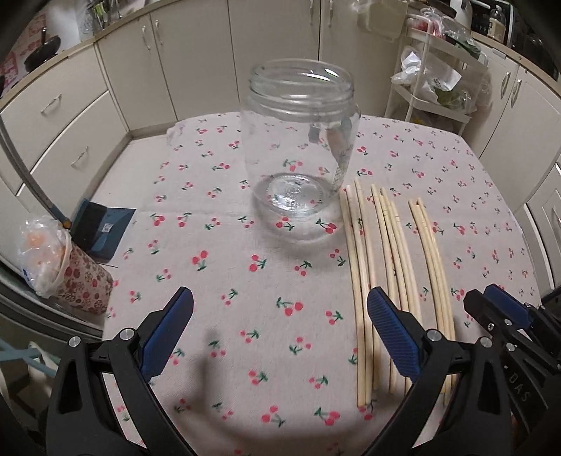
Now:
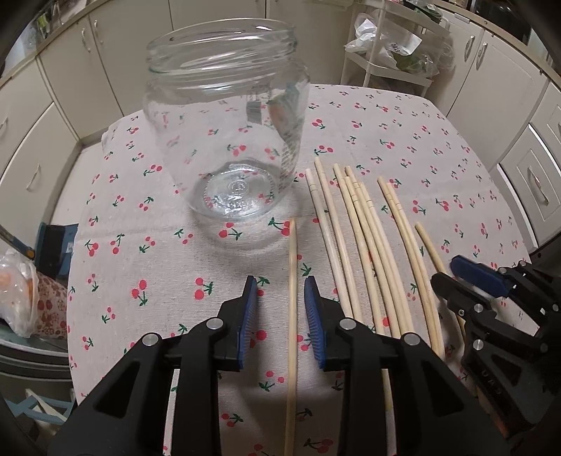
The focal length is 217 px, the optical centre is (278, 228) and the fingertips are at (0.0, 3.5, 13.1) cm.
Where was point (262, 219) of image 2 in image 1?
[311, 219]
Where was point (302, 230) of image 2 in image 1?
[341, 231]
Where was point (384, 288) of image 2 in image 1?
[401, 286]
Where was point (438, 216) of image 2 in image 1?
[453, 238]
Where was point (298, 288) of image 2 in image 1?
[333, 274]
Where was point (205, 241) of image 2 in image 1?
[264, 228]
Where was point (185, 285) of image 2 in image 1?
[242, 259]
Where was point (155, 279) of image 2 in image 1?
[215, 251]
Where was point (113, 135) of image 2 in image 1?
[181, 132]
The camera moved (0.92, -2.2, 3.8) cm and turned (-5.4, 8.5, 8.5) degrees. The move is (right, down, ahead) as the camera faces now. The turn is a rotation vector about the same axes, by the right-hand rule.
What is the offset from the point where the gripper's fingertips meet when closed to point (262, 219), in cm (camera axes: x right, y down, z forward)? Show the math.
In image 1: (311, 219)
Lens distortion: small
Without the rotation = (311, 219) rotated by (5.4, -8.5, -8.5) degrees = (276, 196)
Disparity in y = 196 - 219 = -23 px
Pixels from centre = 196 - 228 = -32 px
Depth = (focal length * move down - pixels from centre * move ahead) / disparity = (217 * (-2.2) - (-32) * 3.8) / (-23) = (-477.4 - (-121.6)) / (-23) = -355.8 / (-23) = 15.5 cm
Right of the camera = (x - centre x) * depth / focal length = (262 - 278) * 15.5 / 217 = -1.1 cm
Down from the camera = (y - centre y) * depth / focal length = (219 - 228) * 15.5 / 217 = -0.6 cm
From the fingertips = (right, down, depth) - fingertips = (-1.1, -0.6, 15.5) - (0.0, 3.5, 13.1) = (-1.1, -4.1, 2.4) cm
Would the fingertips close on that exact spot? no
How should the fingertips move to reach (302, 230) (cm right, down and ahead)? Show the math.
In image 1: (341, 231)
Lens distortion: small
Without the rotation = (341, 231) rotated by (5.4, -8.5, -8.5) degrees = (306, 204)
Disparity in y = 204 - 230 = -26 px
Pixels from centre = 204 - 228 = -24 px
Depth = (focal length * move down - pixels from centre * move ahead) / disparity = (217 * (-2.2) - (-24) * 3.8) / (-26) = (-477.4 - (-91.2)) / (-26) = -386.2 / (-26) = 14.9 cm
Right of the camera = (x - centre x) * depth / focal length = (302 - 278) * 14.9 / 217 = 1.6 cm
Down from the camera = (y - centre y) * depth / focal length = (230 - 228) * 14.9 / 217 = 0.1 cm
From the fingertips = (right, down, depth) - fingertips = (1.6, 0.1, 14.9) - (0.0, 3.5, 13.1) = (1.6, -3.4, 1.8) cm
Would the fingertips close on that exact spot? no
